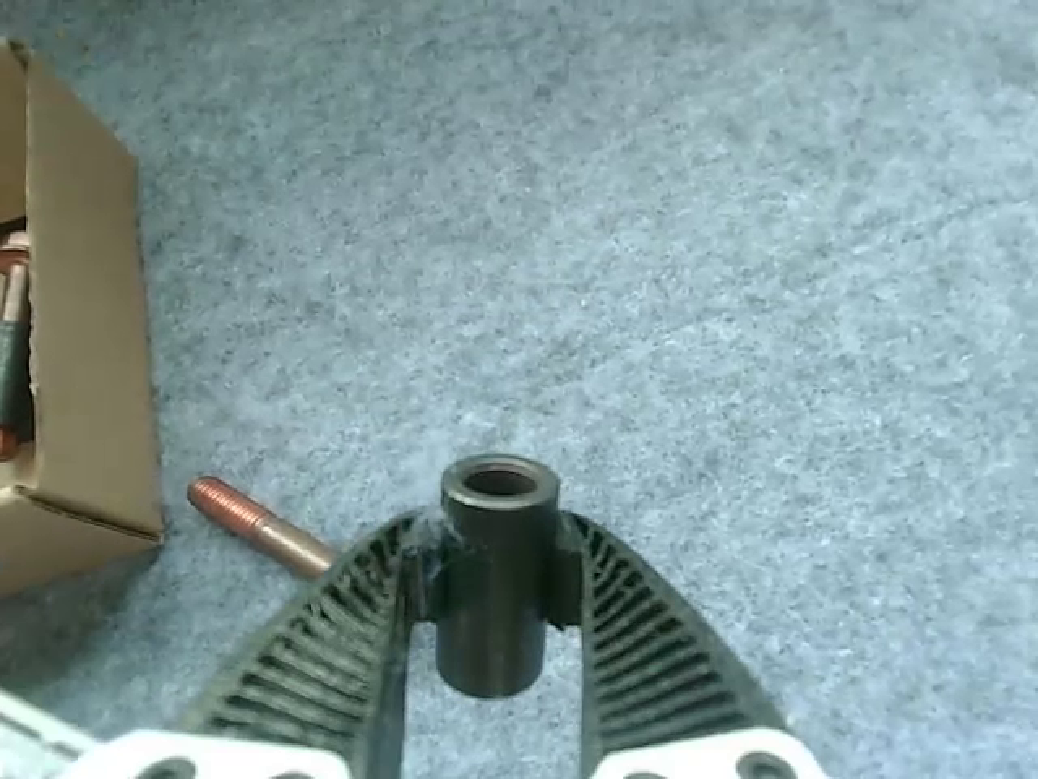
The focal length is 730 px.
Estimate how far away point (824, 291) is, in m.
0.20
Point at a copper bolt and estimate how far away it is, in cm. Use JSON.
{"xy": [232, 510], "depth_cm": 19.9}
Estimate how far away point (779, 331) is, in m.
0.20
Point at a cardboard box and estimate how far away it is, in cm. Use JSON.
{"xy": [77, 487], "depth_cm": 17.6}
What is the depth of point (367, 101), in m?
0.26
